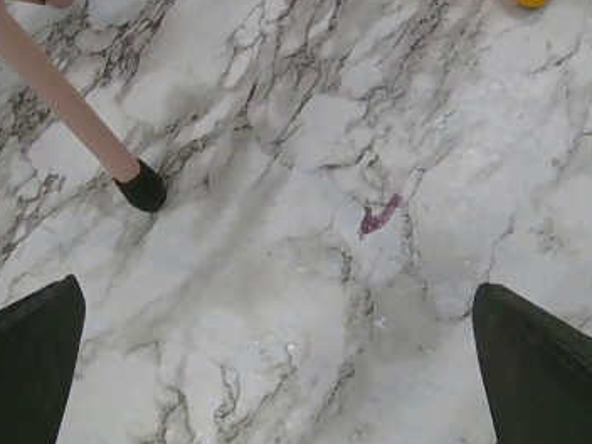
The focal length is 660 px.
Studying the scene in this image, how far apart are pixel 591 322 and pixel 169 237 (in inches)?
8.02

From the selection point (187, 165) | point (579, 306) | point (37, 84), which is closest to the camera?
point (37, 84)

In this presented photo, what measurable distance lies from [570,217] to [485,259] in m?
0.044

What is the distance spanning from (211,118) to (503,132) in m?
0.148

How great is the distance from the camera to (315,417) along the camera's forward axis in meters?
0.303

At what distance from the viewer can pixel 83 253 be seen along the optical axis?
342 mm

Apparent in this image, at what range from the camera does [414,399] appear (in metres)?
0.297

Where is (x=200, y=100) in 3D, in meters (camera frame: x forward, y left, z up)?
(0.349, 0.050, 0.064)

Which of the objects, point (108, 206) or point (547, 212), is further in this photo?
point (108, 206)

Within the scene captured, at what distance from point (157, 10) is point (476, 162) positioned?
0.193 meters

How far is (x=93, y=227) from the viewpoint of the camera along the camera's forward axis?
34.4cm

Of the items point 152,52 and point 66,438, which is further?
point 152,52

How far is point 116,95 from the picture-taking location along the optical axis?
0.359 m

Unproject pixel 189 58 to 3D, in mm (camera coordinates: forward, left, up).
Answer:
(356, 58, 88)

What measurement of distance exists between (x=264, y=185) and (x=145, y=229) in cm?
6.5

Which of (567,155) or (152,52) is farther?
(152,52)

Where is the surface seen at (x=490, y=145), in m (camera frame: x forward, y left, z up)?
(0.316, -0.094, 0.037)

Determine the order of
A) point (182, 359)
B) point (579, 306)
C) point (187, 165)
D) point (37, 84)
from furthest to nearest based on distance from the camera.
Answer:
point (187, 165) > point (182, 359) > point (579, 306) > point (37, 84)

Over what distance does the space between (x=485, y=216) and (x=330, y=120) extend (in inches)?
3.54

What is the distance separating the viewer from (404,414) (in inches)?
11.65

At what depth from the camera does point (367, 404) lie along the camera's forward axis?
300mm

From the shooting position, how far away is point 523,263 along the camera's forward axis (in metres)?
0.301

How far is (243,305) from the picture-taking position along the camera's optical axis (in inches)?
12.62
